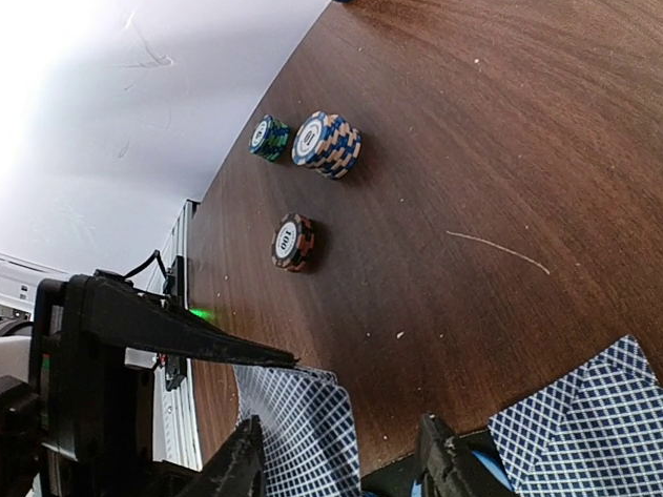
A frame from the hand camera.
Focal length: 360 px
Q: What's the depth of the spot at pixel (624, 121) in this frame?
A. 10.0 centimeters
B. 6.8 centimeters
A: A
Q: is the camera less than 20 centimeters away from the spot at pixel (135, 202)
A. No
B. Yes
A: A
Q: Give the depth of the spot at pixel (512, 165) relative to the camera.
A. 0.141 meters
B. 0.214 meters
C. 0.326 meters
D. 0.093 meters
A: A
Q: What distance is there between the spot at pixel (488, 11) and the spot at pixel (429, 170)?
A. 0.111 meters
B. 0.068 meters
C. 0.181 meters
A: A
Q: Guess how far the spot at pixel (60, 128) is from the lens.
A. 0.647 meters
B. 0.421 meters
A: B
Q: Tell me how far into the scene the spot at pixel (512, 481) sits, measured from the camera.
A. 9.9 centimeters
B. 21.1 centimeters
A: A
